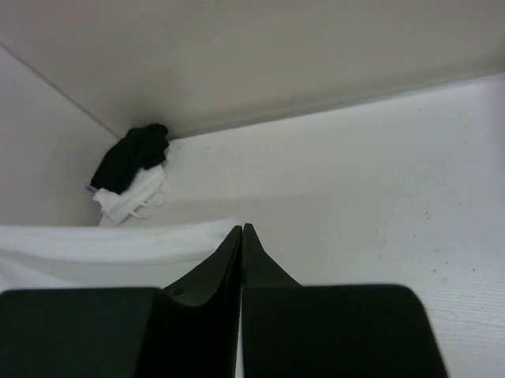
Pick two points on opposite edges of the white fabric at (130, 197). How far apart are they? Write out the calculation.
Real size ~ 17.3 cm
Edge pixels: (102, 212), (163, 181)
Size in pixels = sqrt((163 - 102)**2 + (212 - 181)**2) = 68 px
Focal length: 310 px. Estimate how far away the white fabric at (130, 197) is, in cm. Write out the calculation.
Depth = focal length * real size / size in pixels = 310 * 17.3 / 68 = 78.9 cm
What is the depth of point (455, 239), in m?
0.430
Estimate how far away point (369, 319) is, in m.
0.031
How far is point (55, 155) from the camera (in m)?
0.798
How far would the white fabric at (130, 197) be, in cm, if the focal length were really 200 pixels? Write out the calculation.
Depth = focal length * real size / size in pixels = 200 * 17.3 / 68 = 50.9 cm
